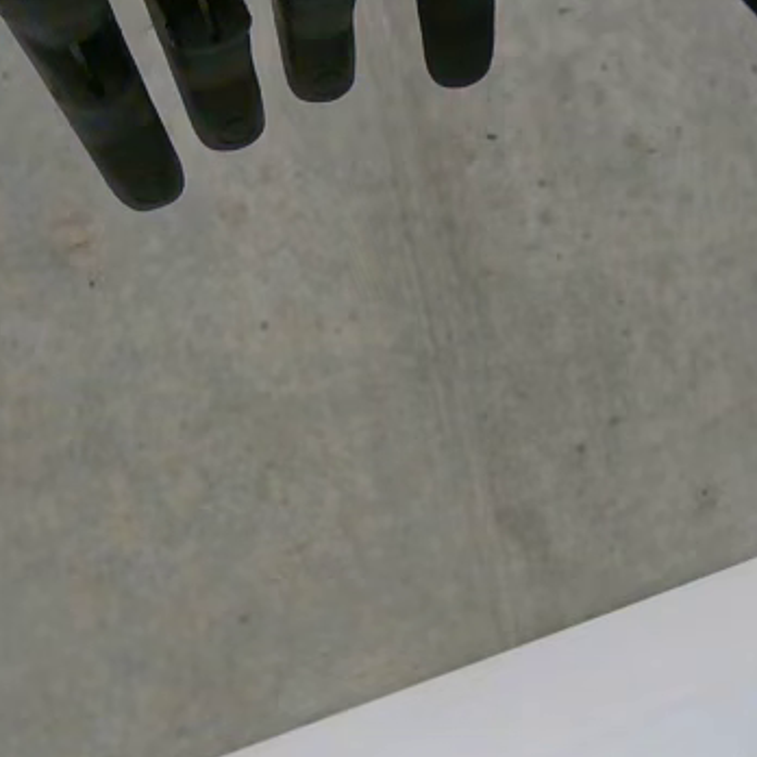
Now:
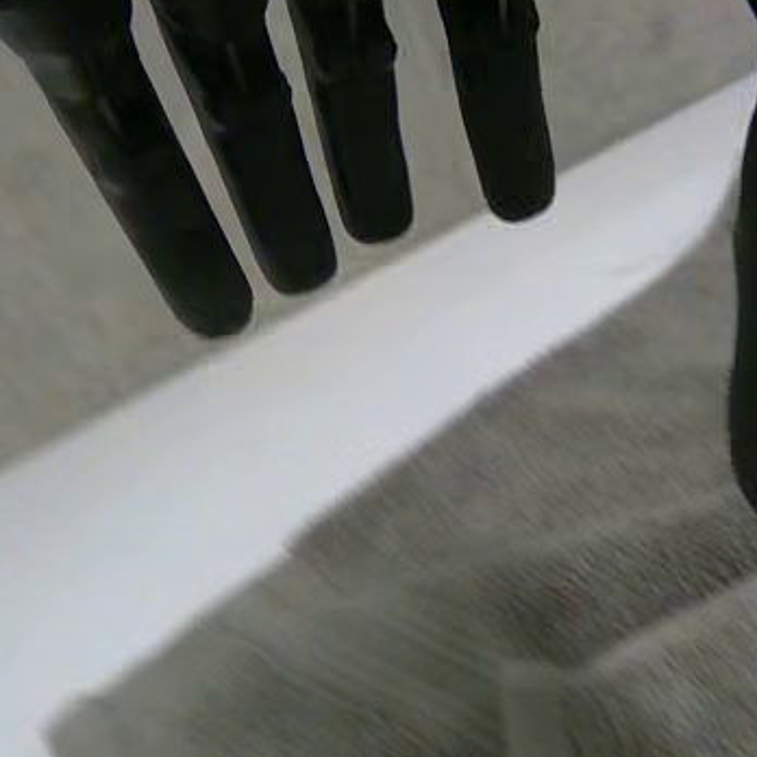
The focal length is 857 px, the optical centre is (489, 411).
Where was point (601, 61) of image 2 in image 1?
[648, 529]
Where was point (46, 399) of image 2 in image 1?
out of view
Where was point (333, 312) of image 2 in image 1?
[350, 739]
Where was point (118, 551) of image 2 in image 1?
out of view
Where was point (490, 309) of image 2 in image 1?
out of view
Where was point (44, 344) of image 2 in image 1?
[77, 724]
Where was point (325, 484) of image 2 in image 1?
out of view
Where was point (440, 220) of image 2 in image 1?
[471, 655]
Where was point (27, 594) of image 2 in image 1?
out of view
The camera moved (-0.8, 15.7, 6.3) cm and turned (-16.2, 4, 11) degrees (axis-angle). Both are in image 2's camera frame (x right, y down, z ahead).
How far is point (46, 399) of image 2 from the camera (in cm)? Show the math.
Match in image 1: out of view, so can't triangulate
Depth ≈ 60.5 cm
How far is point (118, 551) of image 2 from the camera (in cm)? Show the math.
Match in image 1: out of view, so can't triangulate
Depth ≈ 46.3 cm
